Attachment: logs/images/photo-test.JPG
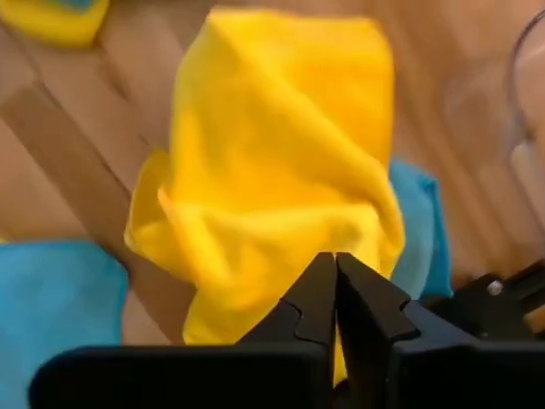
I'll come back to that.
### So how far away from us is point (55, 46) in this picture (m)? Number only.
0.255

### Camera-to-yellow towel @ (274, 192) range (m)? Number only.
0.198

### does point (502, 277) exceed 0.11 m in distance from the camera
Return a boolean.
true

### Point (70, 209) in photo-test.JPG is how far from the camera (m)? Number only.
0.275

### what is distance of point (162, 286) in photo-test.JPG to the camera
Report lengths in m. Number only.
0.282

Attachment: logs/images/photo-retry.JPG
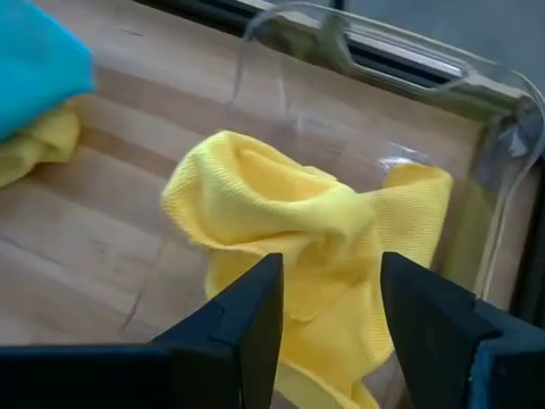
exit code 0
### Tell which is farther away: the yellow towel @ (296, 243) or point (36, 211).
point (36, 211)

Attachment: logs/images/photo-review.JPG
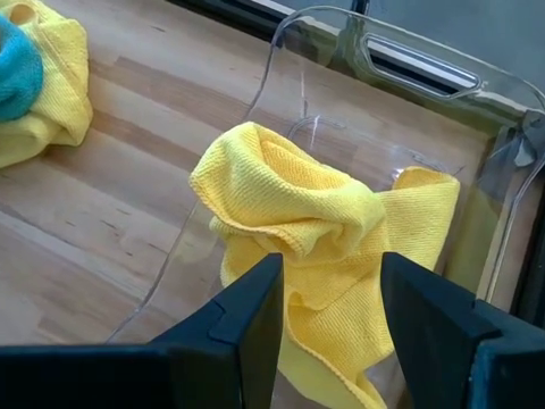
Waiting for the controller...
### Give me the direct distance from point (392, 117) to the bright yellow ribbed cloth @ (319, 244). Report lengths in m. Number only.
0.161

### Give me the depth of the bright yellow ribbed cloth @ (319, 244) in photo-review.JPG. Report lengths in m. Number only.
0.211

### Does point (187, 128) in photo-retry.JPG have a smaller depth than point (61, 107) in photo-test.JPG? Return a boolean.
false

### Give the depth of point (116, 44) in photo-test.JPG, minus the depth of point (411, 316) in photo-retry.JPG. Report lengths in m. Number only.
0.171

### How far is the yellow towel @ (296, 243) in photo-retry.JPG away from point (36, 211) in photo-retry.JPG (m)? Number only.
0.224

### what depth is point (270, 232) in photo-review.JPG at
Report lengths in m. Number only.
0.185

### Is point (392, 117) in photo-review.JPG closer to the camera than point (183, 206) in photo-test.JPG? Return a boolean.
false

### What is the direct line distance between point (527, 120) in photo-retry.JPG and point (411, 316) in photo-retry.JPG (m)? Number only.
0.265

